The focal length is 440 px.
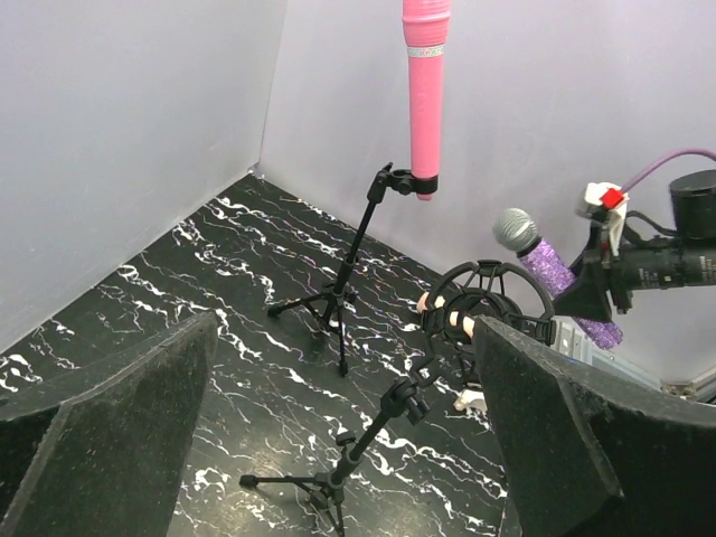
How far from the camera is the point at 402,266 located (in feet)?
2.996

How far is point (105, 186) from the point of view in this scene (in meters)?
0.614

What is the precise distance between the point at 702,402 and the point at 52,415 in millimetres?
1097

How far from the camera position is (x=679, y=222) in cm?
45.6

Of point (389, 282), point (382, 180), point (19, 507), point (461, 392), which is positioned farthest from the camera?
point (389, 282)

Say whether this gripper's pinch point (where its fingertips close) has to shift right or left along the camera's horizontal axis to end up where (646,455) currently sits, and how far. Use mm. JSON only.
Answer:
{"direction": "right", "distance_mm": 46}

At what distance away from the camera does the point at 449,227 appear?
2.920 ft

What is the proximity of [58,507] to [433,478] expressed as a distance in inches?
25.06

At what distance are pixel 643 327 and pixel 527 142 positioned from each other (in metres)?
0.425

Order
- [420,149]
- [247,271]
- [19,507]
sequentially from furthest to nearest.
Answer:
[247,271]
[420,149]
[19,507]

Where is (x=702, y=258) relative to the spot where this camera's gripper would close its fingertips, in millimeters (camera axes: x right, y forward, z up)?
(371, 305, 32)

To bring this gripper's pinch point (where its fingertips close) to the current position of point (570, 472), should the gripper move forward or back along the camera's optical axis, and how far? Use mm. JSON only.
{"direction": "back", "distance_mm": 63}

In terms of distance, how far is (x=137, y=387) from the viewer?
0.094 meters

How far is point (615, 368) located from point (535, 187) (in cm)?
41.5

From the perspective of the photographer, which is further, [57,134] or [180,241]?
[180,241]

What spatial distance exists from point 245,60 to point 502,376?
79.4 cm

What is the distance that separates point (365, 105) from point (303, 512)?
683 mm

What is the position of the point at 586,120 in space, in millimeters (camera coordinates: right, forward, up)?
(368, 673, 236)

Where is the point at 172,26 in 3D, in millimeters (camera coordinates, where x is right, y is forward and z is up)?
(-238, 583, 331)

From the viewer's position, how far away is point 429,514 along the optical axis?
23.29 inches

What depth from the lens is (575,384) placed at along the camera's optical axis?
8.7 cm

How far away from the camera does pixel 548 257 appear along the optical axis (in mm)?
559

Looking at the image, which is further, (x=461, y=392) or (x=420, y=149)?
(x=461, y=392)

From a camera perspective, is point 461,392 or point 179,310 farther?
point 461,392

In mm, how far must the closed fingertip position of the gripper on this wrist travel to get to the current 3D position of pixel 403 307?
698

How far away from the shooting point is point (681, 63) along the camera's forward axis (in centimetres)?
58.4

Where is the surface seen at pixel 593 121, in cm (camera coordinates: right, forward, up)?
(37.6, 66.9, 23.2)
